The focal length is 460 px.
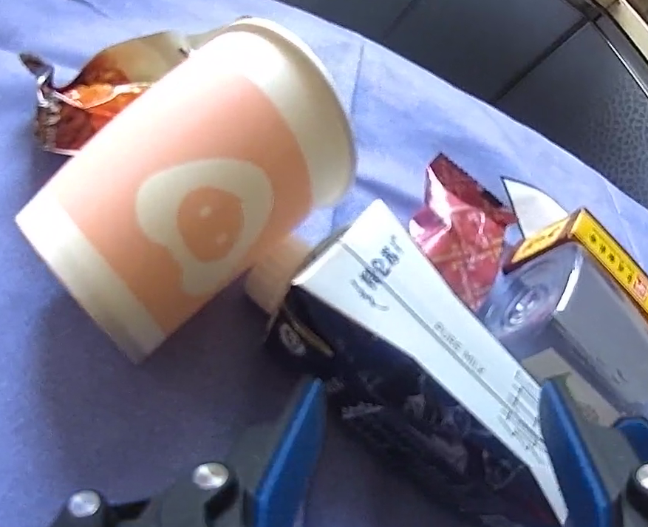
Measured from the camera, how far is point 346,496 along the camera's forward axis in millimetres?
142

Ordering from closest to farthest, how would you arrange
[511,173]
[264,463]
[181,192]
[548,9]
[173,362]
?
[264,463], [181,192], [173,362], [511,173], [548,9]

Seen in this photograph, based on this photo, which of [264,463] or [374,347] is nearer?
[264,463]

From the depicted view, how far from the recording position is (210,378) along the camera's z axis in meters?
0.140

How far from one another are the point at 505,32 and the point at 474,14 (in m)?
0.100

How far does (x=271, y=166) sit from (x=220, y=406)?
7.4 centimetres

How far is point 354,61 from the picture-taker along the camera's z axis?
0.247 meters

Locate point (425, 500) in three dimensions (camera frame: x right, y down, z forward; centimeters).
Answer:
(3.5, 9.2, 15.7)

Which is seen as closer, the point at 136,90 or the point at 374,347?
the point at 374,347

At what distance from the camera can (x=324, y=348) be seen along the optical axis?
133 millimetres

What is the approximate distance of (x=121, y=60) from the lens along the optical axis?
0.500ft

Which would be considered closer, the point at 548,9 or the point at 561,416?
the point at 561,416

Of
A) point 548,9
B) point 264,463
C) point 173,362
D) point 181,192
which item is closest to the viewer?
point 264,463

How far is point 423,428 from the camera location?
0.133 m

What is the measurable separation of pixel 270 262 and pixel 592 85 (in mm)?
825

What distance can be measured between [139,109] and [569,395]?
134 mm

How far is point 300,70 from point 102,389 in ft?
0.363

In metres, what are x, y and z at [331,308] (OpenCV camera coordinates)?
(0.002, 0.012, 0.122)

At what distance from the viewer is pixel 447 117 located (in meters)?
0.257

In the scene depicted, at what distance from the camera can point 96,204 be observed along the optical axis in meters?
0.102

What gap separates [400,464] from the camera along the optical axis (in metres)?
0.151

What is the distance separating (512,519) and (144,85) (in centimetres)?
20.6

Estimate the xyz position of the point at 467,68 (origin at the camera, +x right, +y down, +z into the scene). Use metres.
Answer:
(0.247, -0.363, 0.756)
